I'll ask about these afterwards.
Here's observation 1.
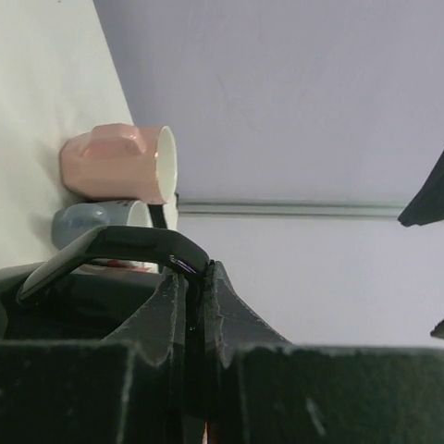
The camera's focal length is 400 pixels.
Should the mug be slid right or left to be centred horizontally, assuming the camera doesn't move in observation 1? right
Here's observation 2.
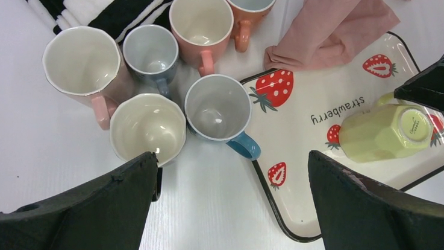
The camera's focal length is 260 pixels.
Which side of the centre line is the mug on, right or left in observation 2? right
